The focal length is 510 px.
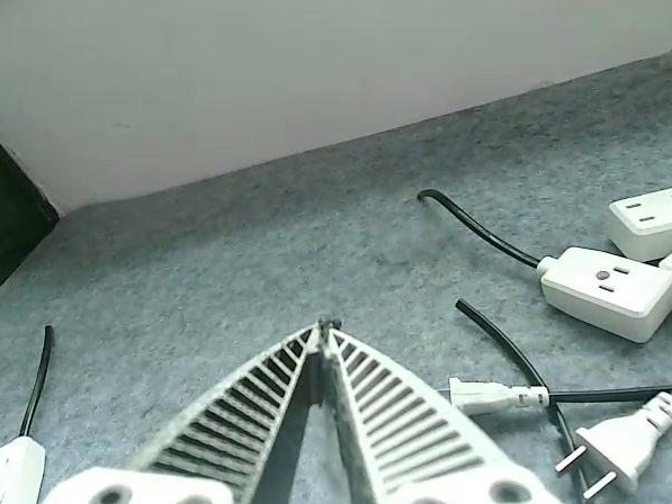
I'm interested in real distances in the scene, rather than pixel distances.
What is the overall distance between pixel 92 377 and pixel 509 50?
15.30 inches

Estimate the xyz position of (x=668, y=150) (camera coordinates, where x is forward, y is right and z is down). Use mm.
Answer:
(303, 198, -61)

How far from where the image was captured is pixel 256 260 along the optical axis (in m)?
0.38

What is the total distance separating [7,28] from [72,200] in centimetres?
18.5

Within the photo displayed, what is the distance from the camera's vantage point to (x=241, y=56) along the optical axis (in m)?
0.43

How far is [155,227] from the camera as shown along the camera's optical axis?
48.1cm

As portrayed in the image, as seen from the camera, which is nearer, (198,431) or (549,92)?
(198,431)

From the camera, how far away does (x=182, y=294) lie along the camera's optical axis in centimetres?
37.7

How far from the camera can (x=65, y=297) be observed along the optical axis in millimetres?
439

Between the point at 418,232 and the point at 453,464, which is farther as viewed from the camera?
the point at 418,232

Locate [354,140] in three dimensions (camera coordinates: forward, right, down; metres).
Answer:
(0.467, 0.017, -0.103)

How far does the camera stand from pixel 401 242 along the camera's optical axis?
1.074ft

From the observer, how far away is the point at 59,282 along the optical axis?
46.6 cm

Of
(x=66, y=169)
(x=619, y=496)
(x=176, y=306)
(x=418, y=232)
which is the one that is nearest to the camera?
(x=619, y=496)

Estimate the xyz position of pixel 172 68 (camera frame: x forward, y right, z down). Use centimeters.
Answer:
(45.0, -14.3, -16.2)

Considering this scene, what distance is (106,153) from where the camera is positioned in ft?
1.71

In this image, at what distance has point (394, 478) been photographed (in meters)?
0.08

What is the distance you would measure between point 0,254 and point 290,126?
0.34 metres

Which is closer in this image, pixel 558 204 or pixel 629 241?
pixel 629 241

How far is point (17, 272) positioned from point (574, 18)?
0.56m

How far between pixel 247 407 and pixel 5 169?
55.7cm

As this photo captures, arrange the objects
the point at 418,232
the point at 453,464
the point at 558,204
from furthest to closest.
1. the point at 418,232
2. the point at 558,204
3. the point at 453,464

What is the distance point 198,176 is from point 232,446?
461mm
